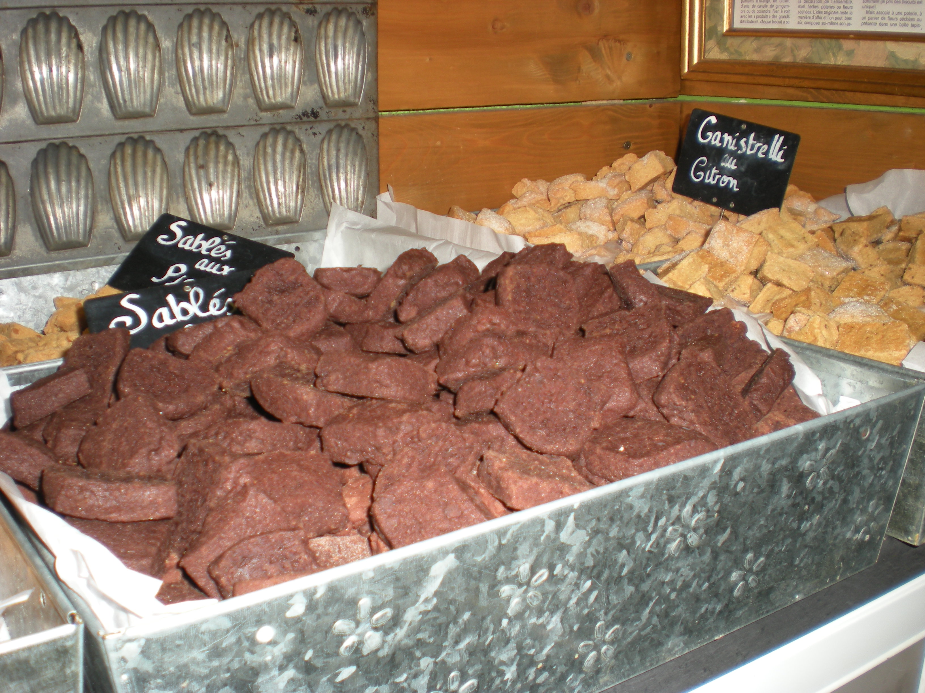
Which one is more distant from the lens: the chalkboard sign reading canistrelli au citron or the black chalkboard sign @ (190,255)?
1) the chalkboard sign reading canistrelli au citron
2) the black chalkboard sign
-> 1
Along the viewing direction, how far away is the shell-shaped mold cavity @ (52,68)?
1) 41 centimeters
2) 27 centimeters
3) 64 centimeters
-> 3
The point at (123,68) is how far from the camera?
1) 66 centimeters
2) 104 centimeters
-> 1
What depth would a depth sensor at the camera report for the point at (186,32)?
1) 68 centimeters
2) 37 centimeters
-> 1
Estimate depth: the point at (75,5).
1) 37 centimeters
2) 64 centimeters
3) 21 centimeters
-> 2
